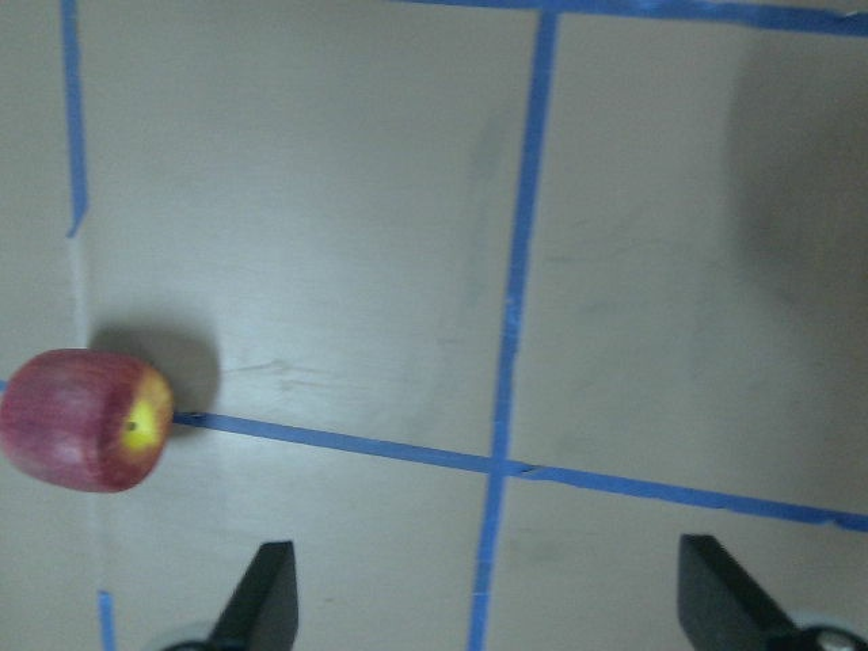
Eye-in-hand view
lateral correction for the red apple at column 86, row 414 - left
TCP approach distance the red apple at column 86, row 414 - 15.9 cm
